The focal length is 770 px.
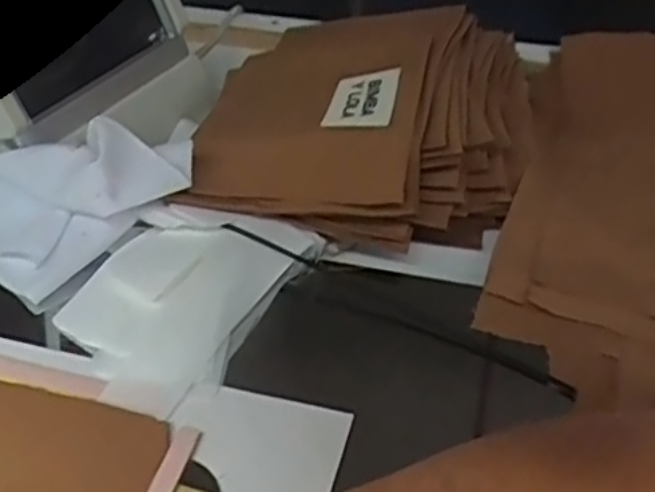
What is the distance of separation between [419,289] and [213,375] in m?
0.118

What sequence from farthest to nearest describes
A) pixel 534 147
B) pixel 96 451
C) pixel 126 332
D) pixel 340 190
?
pixel 534 147 → pixel 340 190 → pixel 126 332 → pixel 96 451

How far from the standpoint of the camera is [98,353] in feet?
1.233

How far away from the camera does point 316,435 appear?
33.3 centimetres

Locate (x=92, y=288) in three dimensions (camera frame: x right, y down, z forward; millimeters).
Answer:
(-121, 22, 399)

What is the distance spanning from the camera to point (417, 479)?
0.747ft

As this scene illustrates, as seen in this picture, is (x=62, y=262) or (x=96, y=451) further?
(x=62, y=262)

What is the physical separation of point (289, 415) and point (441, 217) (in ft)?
0.497

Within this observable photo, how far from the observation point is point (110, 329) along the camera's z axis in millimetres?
382

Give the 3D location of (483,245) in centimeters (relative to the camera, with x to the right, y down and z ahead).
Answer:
(9.3, 0.0, 45.9)

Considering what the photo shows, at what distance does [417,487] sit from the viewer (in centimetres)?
22.3

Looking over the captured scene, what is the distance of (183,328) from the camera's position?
37.8cm

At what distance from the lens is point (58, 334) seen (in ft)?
1.269

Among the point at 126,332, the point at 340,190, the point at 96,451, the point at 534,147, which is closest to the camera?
the point at 96,451

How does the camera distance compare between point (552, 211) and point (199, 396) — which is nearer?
point (199, 396)

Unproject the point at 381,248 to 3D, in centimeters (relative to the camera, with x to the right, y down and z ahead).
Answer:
(3.1, 0.1, 43.8)

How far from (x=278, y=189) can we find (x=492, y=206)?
0.125m

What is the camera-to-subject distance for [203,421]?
0.347 metres

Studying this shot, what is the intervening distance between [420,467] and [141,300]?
0.200 metres

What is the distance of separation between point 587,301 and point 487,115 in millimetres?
131

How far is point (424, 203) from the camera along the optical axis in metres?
0.437

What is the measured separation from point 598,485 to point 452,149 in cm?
25.5
